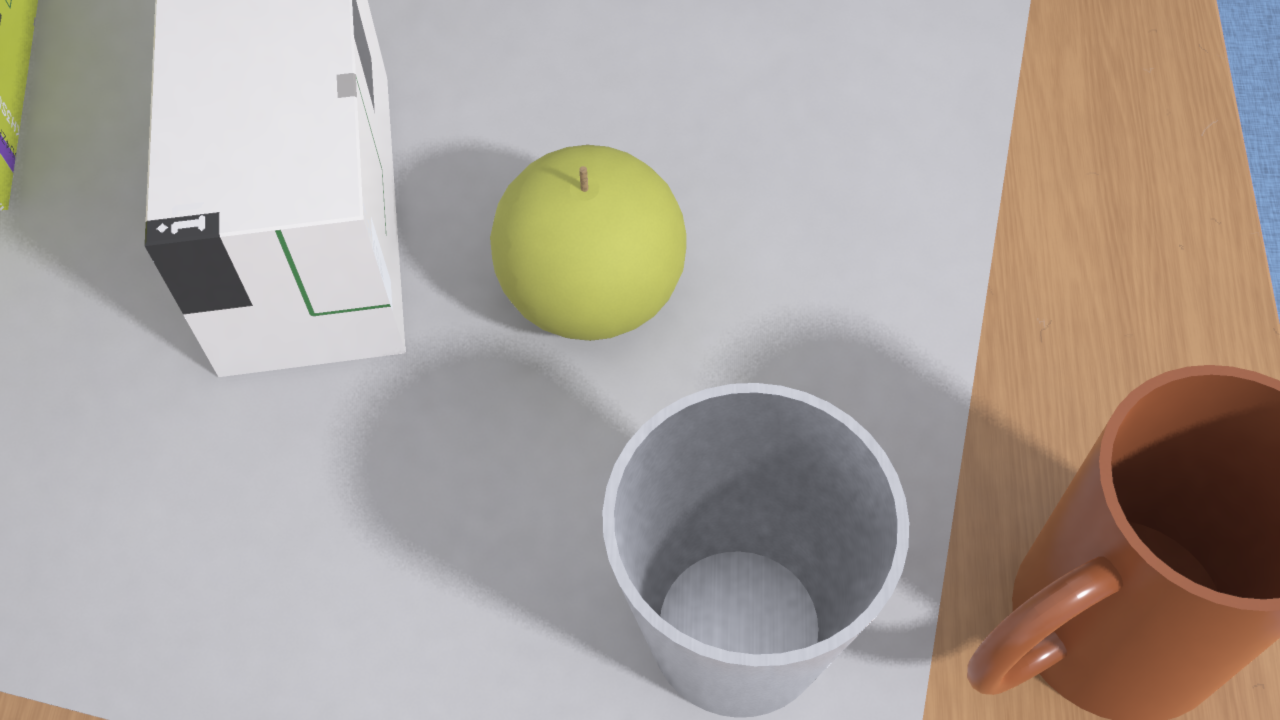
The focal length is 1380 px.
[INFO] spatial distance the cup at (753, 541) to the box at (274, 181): 18.7 cm
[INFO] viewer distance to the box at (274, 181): 42.5 cm
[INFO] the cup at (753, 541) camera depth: 44.0 cm
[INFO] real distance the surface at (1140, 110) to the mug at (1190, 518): 18.5 cm
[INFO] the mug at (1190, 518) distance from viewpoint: 43.2 cm
